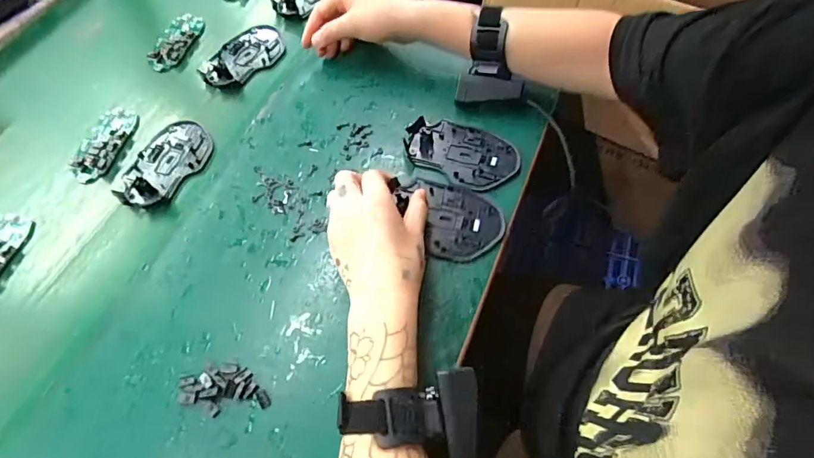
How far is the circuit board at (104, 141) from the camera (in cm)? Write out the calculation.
Endpoints: (129, 110), (79, 183)
Actual span ≈ 9.7 cm
Span in the image = √((129 - 79)² + (183 - 110)²) = 88 px
Focal length ≈ 460 px
Distance from the camera = focal length × actual span / span in the image = 460 × 9.7 / 88 = 50.7 cm
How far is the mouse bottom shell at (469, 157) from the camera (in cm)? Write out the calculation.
Endpoints: (405, 128), (516, 174)
Actual span ≈ 12.3 cm
Span in the image = √((516 - 405)² + (174 - 128)²) = 120 px
Distance from the camera = focal length × actual span / span in the image = 460 × 12.3 / 120 = 47.1 cm
